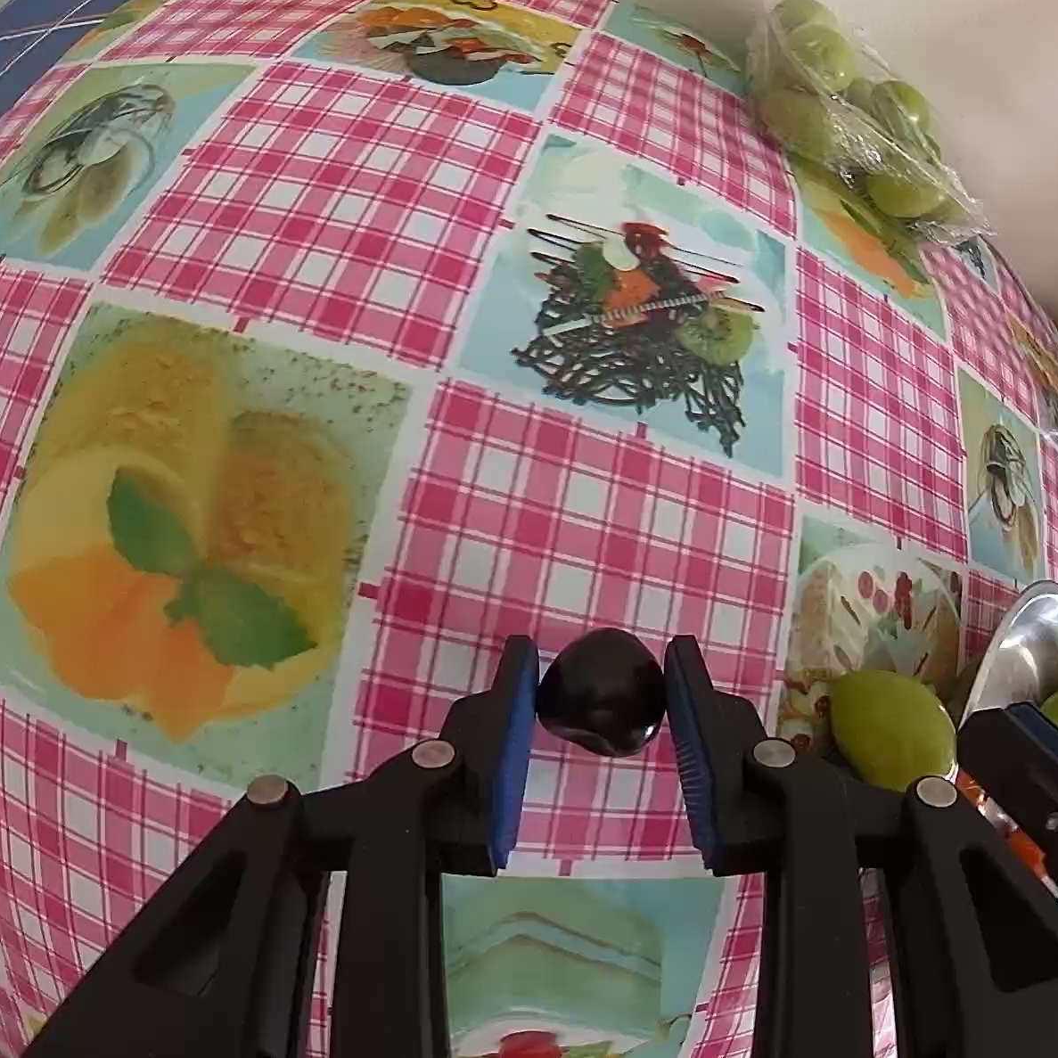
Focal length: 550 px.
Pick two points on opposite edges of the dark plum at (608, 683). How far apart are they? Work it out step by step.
True size: about 2.9 cm
Edge pixels: (580, 747), (631, 632)
Size in pixels = sqrt((631 - 580)^2 + (747 - 632)^2) = 126 px
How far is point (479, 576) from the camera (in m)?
0.139
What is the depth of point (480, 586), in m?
0.139
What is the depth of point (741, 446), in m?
0.181
